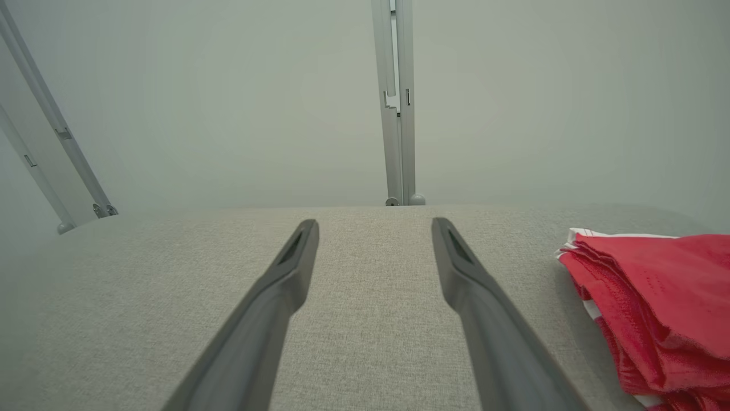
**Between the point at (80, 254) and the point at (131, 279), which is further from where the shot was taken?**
point at (80, 254)

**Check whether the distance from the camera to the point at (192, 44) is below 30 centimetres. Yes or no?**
no

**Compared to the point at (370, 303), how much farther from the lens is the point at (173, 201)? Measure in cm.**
63.3

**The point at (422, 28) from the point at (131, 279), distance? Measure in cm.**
64.7

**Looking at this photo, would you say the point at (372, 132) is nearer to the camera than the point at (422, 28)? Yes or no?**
no

